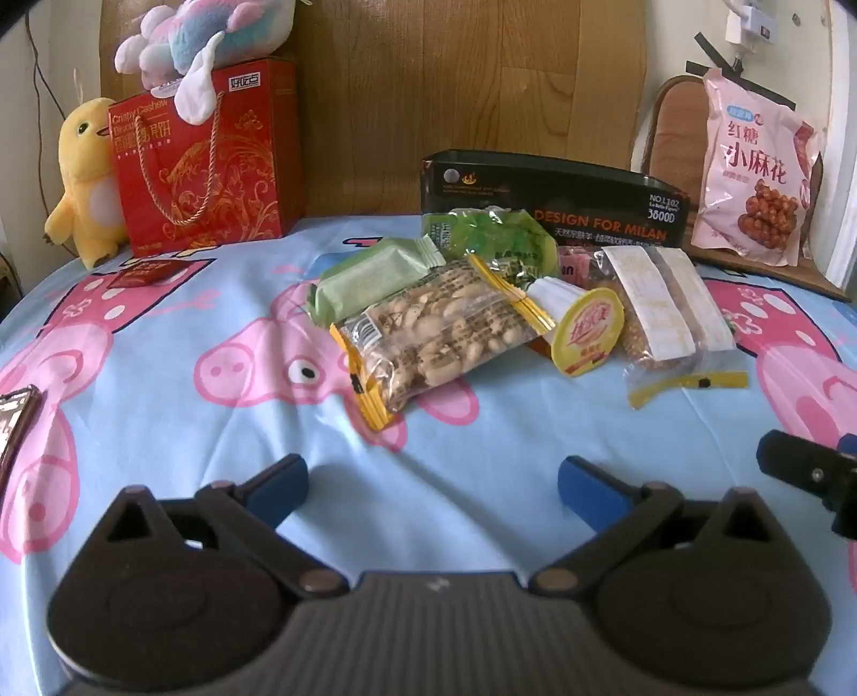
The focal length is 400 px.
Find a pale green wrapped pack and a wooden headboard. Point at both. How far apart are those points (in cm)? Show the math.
Pale green wrapped pack: at (374, 273), depth ≈ 21.3 cm
Wooden headboard: at (456, 80), depth ≈ 36.7 cm
Difference across the image ≈ 28.0 cm
Depth difference = 36.7 - 21.3 = 15.4 cm
Straight-line distance = sqrt(difference across the image^2 + depth difference^2) = sqrt(28.0^2 + 15.4^2) = 32.0 cm
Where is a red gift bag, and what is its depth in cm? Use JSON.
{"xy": [203, 160], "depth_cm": 31.1}
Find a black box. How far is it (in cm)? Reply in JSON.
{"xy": [563, 197], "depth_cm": 24.2}
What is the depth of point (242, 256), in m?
0.328
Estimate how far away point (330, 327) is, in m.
0.216
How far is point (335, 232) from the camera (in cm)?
37.7
